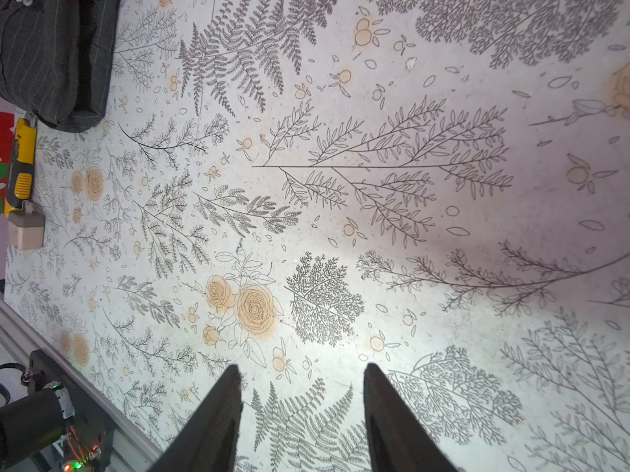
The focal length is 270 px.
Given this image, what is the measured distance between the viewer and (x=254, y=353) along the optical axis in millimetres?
219

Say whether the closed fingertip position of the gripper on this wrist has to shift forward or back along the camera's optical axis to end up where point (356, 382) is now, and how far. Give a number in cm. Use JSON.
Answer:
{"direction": "forward", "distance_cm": 8.9}

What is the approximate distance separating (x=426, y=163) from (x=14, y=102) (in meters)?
0.479

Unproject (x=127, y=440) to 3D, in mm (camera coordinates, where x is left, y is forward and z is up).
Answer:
(215, 297, -219)

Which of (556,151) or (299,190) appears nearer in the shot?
(556,151)

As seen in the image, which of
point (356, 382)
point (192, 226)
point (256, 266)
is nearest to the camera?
point (356, 382)

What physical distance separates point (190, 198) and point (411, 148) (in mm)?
192

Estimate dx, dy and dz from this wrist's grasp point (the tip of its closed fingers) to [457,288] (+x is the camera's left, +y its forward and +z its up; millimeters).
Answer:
(-87, 62, 20)

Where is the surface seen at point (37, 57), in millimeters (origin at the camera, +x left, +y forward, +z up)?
(307, 273, 185)

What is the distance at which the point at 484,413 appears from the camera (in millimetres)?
155

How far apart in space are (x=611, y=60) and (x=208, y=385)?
33.2 cm

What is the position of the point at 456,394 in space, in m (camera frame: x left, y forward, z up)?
(-0.082, 0.160, -0.086)

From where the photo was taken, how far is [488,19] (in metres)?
0.146

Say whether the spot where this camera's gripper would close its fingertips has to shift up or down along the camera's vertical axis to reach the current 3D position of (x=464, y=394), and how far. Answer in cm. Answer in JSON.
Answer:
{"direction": "down", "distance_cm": 3.7}

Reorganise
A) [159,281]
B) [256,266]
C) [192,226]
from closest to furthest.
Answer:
[256,266], [192,226], [159,281]

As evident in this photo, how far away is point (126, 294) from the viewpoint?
28.8 centimetres

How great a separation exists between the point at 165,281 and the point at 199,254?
55mm

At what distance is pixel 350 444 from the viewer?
18.8 centimetres

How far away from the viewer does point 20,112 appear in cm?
37.6

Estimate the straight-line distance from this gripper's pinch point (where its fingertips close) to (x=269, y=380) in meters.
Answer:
0.136

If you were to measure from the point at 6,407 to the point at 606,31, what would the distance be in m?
0.571

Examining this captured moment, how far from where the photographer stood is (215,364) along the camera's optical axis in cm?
23.7

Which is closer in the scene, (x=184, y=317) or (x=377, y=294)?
(x=377, y=294)

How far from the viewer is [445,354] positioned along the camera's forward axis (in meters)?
0.162

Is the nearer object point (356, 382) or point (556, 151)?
point (556, 151)

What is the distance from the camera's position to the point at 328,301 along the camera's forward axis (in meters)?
0.191

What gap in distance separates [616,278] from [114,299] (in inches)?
16.22
